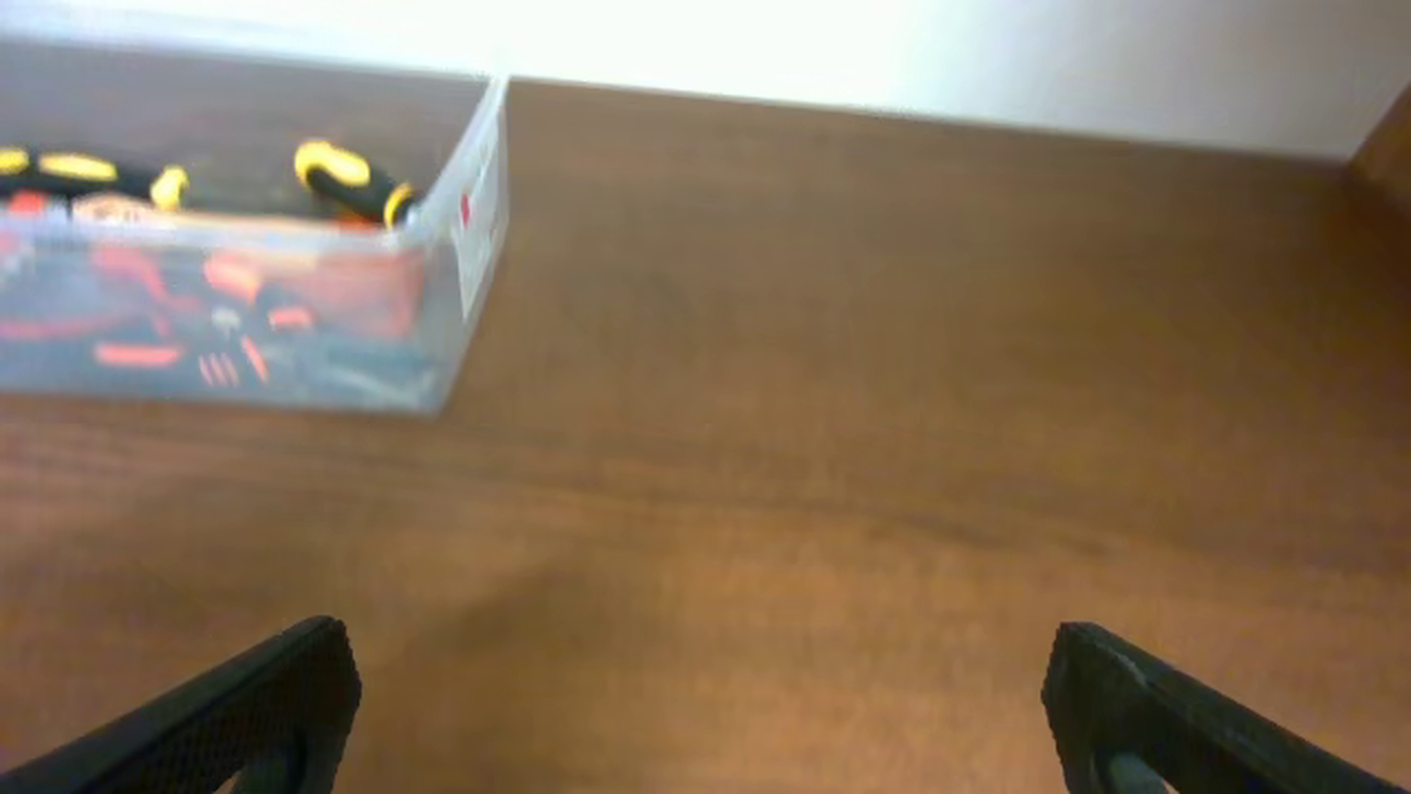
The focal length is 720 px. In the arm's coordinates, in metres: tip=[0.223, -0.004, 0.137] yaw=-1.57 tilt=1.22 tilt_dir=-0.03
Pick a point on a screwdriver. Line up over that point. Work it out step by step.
Screwdriver: pixel (336, 173)
Where the gripper would land: below the picture
Error right in the picture ≈ -0.188 m
Error up in the picture ≈ 0.307 m
Picture right, in the arm's axes = (cos(yaw), sin(yaw)) = (cos(-1.57), sin(-1.57)) = (0.001, -1.000)
Picture up, in the arm's axes = (-sin(yaw), cos(yaw)) = (1.000, 0.001)
Move = error right · picture right + error up · picture up = -0.188 · (0.001, -1.000) + 0.307 · (1.000, 0.001) = (0.307, 0.188) m
New position = tip + move = (0.223, -0.004) + (0.307, 0.188) = (0.530, 0.184) m
Distance to move = √(0.307² + 0.188²) = 0.360 m
Lined up before moving (within 0.02 m)? 0.360 ≥ 0.02, so no
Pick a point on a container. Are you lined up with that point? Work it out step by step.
Container: pixel (252, 309)
Where the gripper would land: below the picture
Error right in the picture ≈ -0.158 m
Error up in the picture ≈ 0.162 m
Picture right, in the arm's axes = (cos(yaw), sin(yaw)) = (cos(-1.57), sin(-1.57)) = (0.001, -1.000)
Picture up, in the arm's axes = (-sin(yaw), cos(yaw)) = (1.000, 0.001)
Move = error right · picture right + error up · picture up = -0.158 · (0.001, -1.000) + 0.162 · (1.000, 0.001) = (0.162, 0.158) m
New position = tip + move = (0.223, -0.004) + (0.162, 0.158) = (0.385, 0.154) m
Distance to move = √(0.162² + 0.158²) = 0.226 m
Lined up (within 0.02 m)? 0.226 ≥ 0.02, so no
